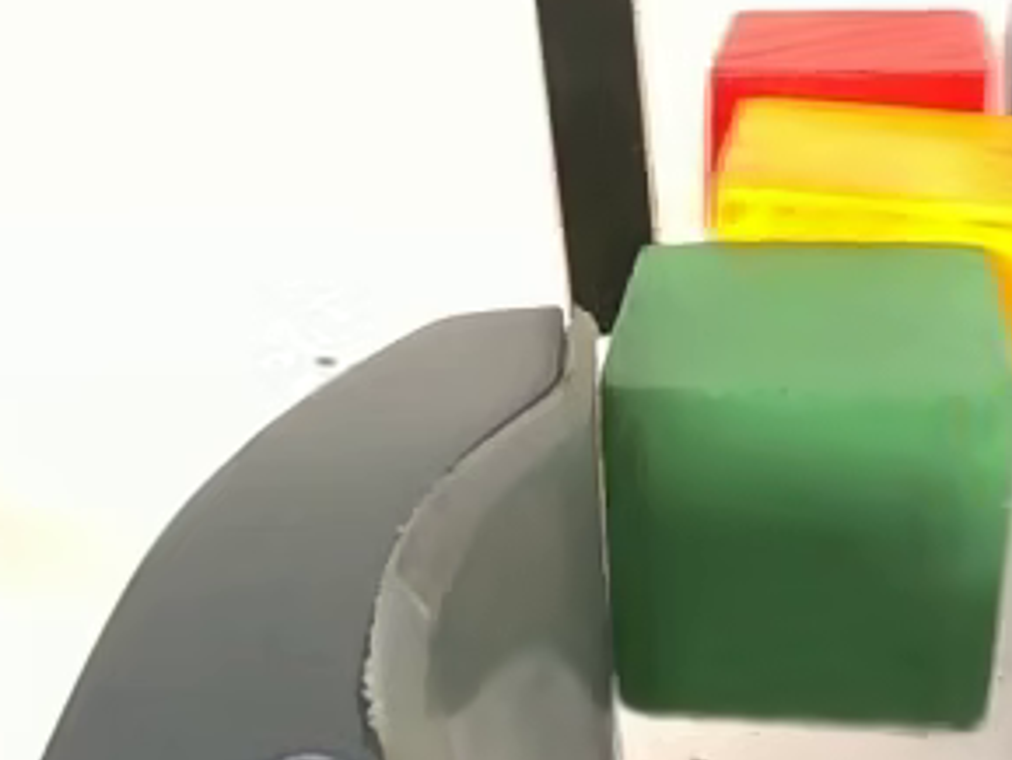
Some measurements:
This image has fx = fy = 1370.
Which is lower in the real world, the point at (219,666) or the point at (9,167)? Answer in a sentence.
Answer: Of the point at (219,666) and the point at (9,167), the point at (9,167) is lower.
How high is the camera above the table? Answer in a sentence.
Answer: The camera is 23.5cm above the table.
